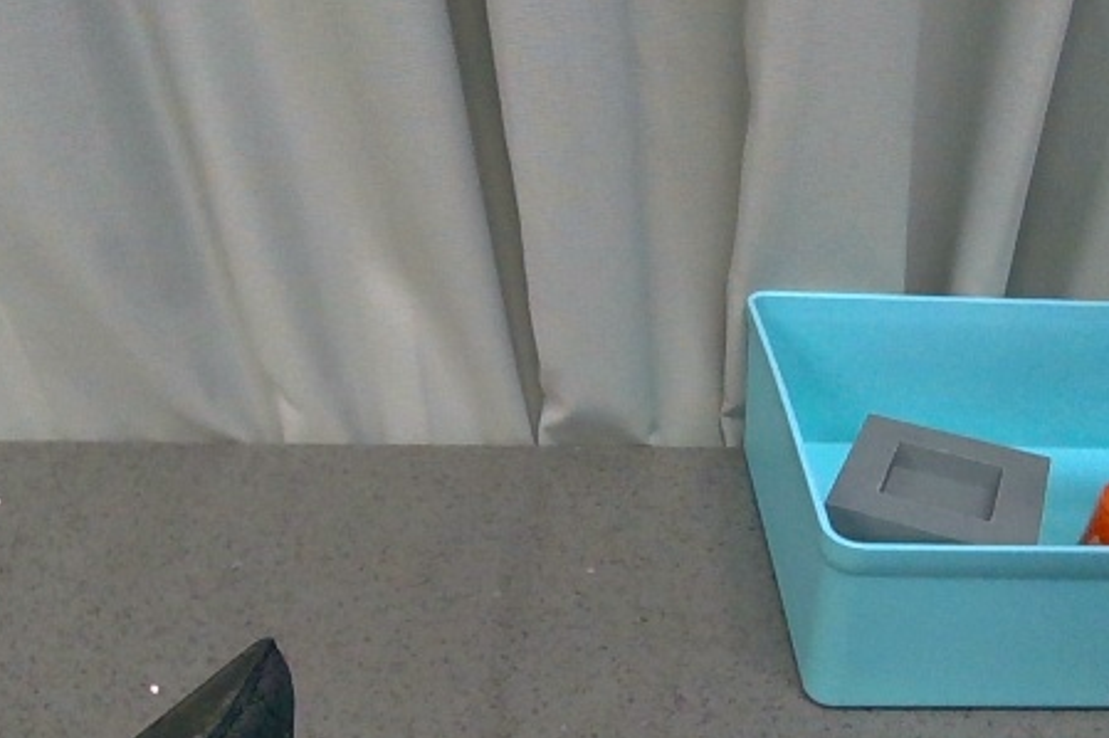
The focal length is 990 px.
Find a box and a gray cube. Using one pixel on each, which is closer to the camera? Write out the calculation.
Box: at (900, 625), depth ≈ 40.9 cm
Gray cube: at (915, 480), depth ≈ 47.1 cm
Comparison: 40.9 < 47.1
Closer to the camera: box
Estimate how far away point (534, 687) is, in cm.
45.6
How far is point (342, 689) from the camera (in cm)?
45.1
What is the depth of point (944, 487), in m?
0.467
